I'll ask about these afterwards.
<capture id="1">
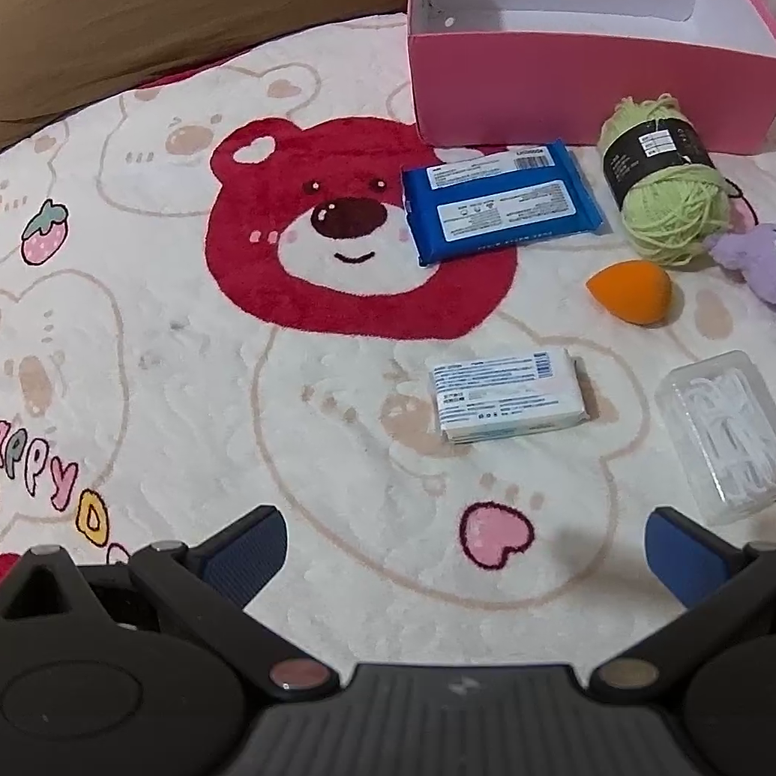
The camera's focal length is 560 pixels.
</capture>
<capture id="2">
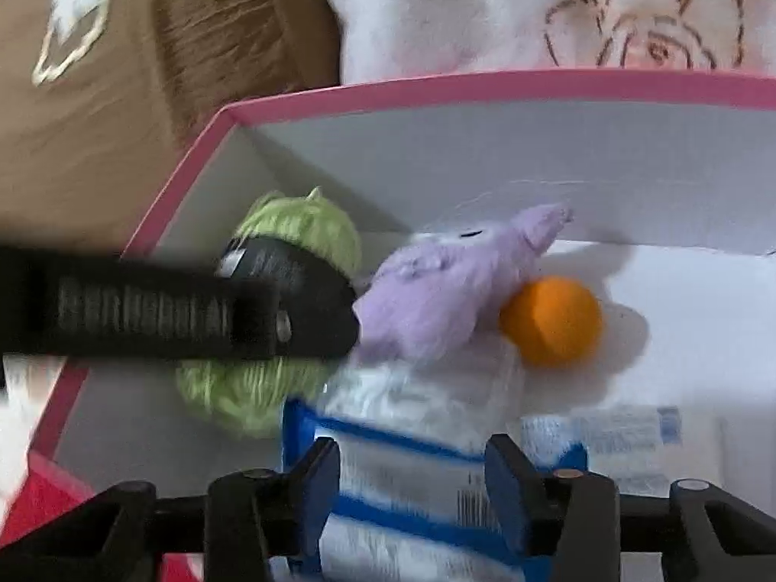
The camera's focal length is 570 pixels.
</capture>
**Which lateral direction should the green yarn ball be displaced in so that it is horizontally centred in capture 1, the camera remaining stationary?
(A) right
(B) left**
B

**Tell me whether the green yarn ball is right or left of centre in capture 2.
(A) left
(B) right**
A

